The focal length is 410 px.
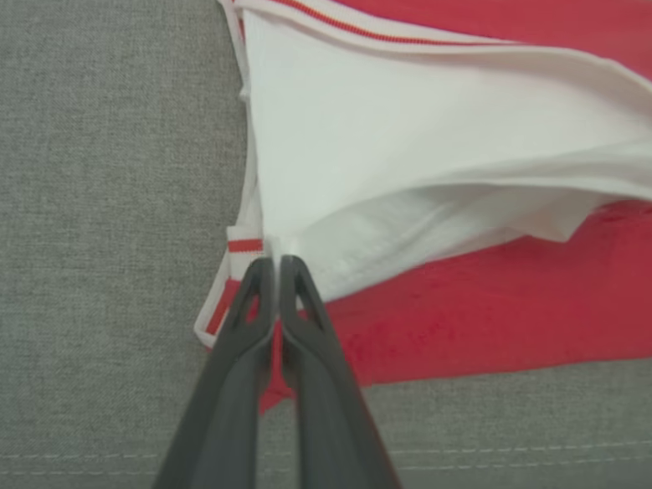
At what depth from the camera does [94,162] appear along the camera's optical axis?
13.4cm

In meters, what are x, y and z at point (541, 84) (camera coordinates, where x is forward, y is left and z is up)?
(0.165, -0.081, 0.061)

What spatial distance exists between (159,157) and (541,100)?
0.143 meters

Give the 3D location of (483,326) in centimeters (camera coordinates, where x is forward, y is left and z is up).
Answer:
(14.9, -5.4, -2.8)

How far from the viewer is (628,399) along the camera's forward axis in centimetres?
16.1

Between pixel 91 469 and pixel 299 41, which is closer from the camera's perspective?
pixel 91 469

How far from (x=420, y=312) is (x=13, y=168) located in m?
0.153

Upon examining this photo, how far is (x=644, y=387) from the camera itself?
16.2cm

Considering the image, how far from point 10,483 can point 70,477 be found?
21 millimetres

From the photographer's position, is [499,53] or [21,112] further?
[499,53]

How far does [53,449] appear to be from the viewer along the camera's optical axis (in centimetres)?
12.2

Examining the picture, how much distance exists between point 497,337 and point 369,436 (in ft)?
0.329

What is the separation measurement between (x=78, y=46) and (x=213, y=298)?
113 millimetres

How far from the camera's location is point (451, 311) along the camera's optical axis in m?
0.149

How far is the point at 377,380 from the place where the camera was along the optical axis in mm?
141

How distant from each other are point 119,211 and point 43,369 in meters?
0.059

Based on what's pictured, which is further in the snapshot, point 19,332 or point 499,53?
point 499,53

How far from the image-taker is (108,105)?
0.140 metres

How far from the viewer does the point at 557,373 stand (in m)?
0.155

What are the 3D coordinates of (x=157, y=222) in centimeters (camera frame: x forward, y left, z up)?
(13.5, 5.8, 0.8)

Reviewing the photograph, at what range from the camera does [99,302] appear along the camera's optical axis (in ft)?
0.415
